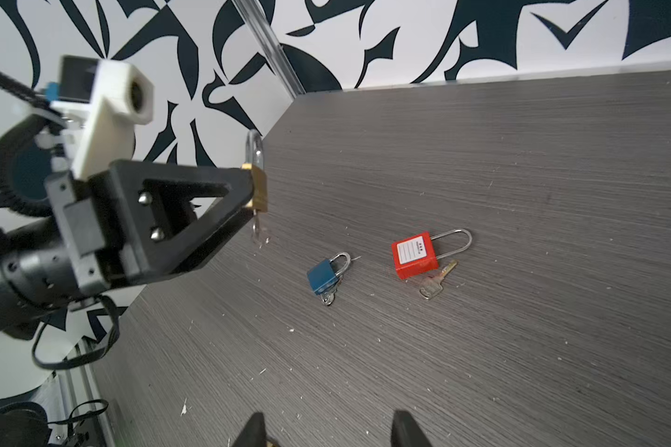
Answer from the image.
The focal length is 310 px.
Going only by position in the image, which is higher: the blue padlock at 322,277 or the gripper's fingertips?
The blue padlock at 322,277.

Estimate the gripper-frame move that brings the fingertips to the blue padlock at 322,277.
0.3 inches to the left, 5.1 inches down, 11.4 inches forward.

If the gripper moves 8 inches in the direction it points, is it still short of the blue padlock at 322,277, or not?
Yes.

